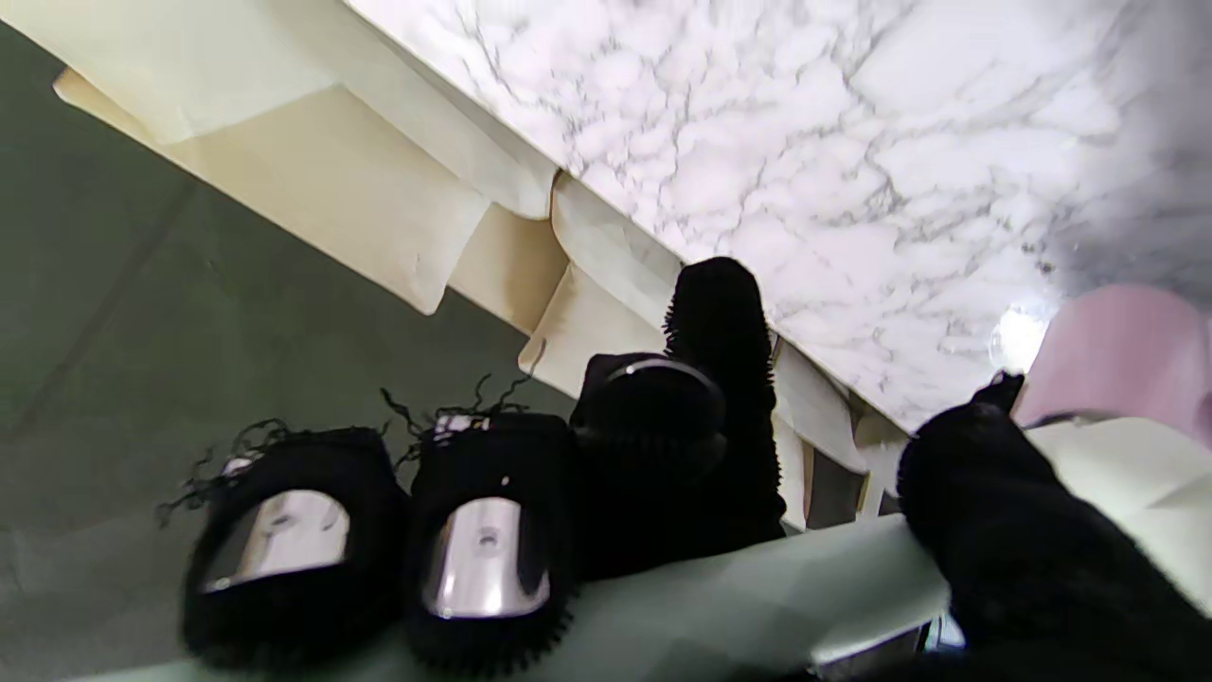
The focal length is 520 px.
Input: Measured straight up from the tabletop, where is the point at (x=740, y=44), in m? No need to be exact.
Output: 0.00 m
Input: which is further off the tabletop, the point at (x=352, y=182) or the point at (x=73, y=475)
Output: The point at (x=73, y=475)
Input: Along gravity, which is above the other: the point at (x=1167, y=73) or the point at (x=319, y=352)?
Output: The point at (x=319, y=352)
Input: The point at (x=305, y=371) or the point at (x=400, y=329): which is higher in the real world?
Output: The point at (x=305, y=371)
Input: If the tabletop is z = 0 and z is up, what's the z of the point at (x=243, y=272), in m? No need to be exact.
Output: 0.21 m
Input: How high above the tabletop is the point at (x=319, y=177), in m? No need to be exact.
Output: 0.10 m
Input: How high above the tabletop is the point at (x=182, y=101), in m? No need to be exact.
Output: 0.11 m
